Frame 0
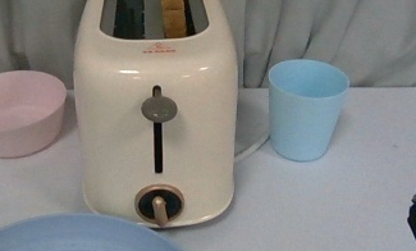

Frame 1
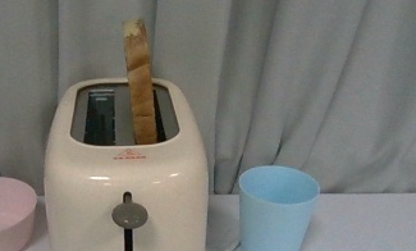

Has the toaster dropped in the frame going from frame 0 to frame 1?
yes
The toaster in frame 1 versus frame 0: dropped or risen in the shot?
dropped
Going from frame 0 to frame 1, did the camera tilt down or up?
up
